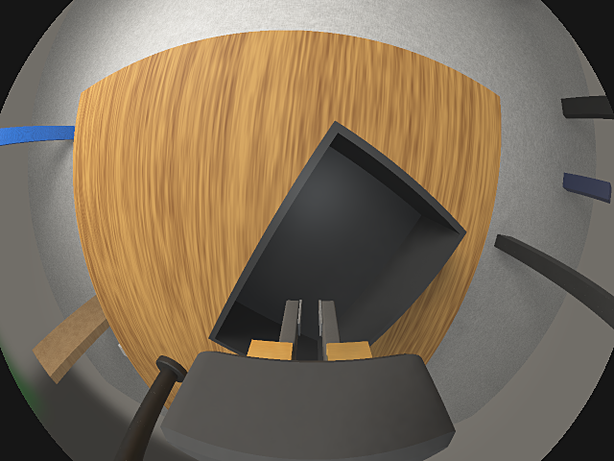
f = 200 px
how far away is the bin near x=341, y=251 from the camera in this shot Somewhere near 250 millimetres.
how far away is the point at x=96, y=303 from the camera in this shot Somewhere near 1046 millimetres.
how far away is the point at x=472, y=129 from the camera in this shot Somewhere near 198 millimetres.
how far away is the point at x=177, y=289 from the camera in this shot Somewhere near 280 millimetres.
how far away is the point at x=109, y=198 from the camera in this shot Somewhere near 236 millimetres.
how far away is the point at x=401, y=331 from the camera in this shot Somewhere near 295 millimetres.
